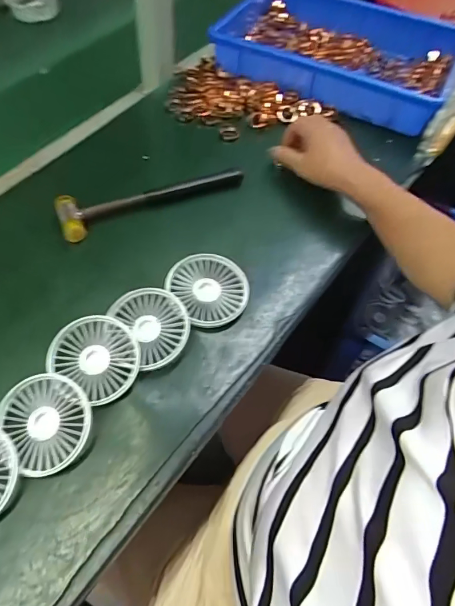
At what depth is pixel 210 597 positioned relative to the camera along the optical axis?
1.380ft

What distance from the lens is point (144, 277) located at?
0.496 m

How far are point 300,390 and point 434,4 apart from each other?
3.200 ft

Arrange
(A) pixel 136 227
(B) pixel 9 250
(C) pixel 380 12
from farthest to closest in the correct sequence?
(C) pixel 380 12
(A) pixel 136 227
(B) pixel 9 250

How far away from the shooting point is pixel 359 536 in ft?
0.770

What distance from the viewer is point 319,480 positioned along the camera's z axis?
0.287m

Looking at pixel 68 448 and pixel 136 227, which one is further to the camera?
pixel 136 227

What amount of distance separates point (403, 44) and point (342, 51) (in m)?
0.122

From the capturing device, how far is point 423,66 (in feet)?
2.516

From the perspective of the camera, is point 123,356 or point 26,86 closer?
point 123,356

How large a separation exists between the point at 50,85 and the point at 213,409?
68.4 cm

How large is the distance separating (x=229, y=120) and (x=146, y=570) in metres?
0.628

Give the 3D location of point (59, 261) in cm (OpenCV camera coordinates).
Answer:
(-19.8, -4.8, 47.4)

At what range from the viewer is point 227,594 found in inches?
16.50

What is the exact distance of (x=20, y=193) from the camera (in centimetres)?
52.8

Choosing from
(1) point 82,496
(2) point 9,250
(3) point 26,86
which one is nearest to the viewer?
(1) point 82,496

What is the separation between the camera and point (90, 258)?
0.488 m

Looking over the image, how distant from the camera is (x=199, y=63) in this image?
2.350 feet

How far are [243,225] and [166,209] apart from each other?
3.97 inches

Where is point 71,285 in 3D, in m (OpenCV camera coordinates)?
(-0.180, -0.020, 0.464)

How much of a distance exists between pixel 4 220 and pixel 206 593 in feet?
1.560

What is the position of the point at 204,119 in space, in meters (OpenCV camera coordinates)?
(-0.038, -0.275, 0.639)

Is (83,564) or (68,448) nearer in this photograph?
(83,564)
